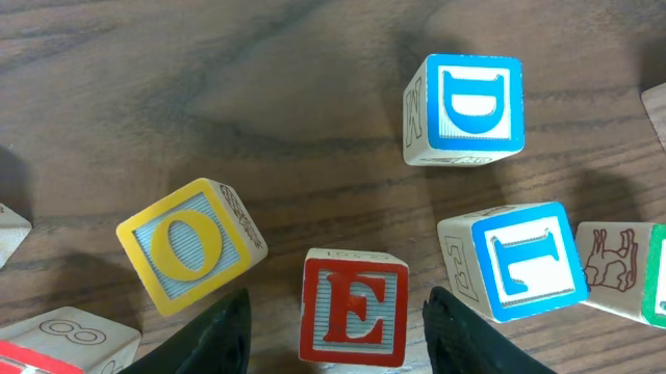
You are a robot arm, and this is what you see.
**Question:** To move the view from the cube near x=355, y=279 over to the block near x=193, y=243, should the frame pan left or right?
**Answer:** left

**Question:** To line the cube near x=355, y=279 up horizontally with the block near x=193, y=243 in the image, which way should it not slide, right or left?
**Answer:** right

